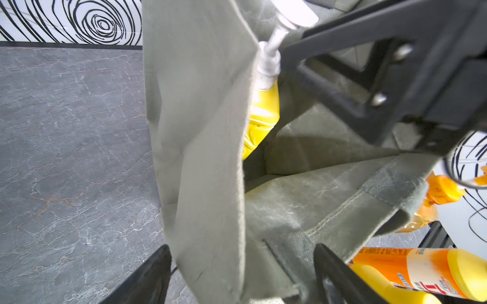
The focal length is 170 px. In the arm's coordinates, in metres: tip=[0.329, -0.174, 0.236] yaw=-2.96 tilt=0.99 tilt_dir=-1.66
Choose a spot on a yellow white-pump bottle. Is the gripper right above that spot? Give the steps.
Yellow white-pump bottle: at (295, 14)
Going straight down, the gripper lands at: (189, 246)
Gap right in the image ≈ 0.015 m
Gap up in the image ≈ 0.128 m
Image right, in the arm's axes = (cos(yaw), sin(yaw)) = (cos(-2.96), sin(-2.96)) = (-0.984, -0.181)
Image up, in the arm's axes = (-sin(yaw), cos(yaw)) = (0.181, -0.984)
Move = gap right · image right + gap up · image up = 0.015 · (-0.984, -0.181) + 0.128 · (0.181, -0.984) = (0.008, -0.129) m
Target = tip + move = (0.329, -0.174) + (0.008, -0.129) = (0.337, -0.303) m
Distance to move = √(0.008² + (-0.129)²) = 0.129 m
Lined up (within 0.02 m)? 0.129 ≥ 0.02, so no
